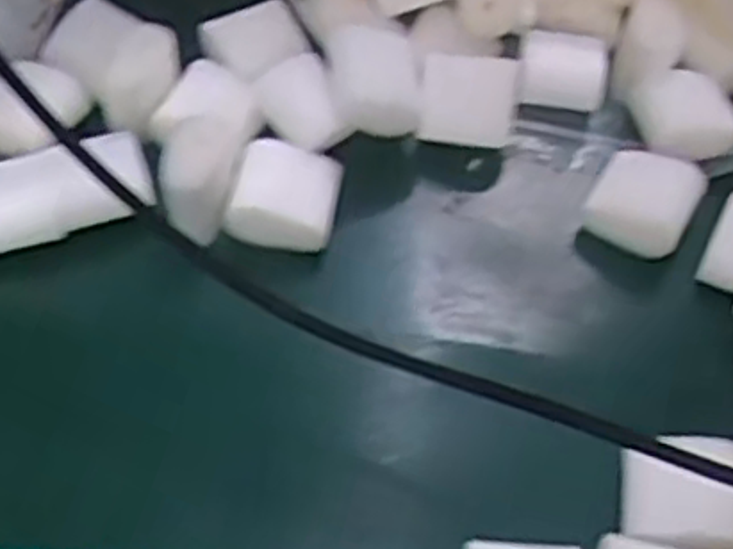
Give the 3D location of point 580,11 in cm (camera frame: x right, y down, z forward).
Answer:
(9.2, -11.2, 44.8)

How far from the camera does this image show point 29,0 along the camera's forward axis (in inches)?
17.65

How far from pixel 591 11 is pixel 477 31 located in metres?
0.056

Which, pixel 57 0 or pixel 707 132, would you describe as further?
pixel 57 0

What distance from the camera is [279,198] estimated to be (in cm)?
37.7

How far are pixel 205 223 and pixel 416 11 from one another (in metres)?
0.133

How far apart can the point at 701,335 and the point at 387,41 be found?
0.531 ft

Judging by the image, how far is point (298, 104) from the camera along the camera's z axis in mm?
404

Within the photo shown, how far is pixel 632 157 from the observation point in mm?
402

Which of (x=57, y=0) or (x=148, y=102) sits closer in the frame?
(x=148, y=102)

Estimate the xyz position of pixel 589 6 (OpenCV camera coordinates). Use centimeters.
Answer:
(9.5, -11.4, 44.7)

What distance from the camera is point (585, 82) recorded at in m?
0.422

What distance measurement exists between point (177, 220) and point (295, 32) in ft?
0.320

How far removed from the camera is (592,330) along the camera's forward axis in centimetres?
38.4

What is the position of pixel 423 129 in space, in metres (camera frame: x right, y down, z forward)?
(0.022, -0.056, 0.406)

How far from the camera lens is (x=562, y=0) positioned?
17.44 inches

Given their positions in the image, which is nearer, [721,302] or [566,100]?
[721,302]

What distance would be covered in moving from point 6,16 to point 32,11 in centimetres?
1.2

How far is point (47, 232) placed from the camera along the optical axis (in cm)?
37.8

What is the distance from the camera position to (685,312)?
0.381 metres

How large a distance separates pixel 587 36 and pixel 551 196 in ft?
0.256
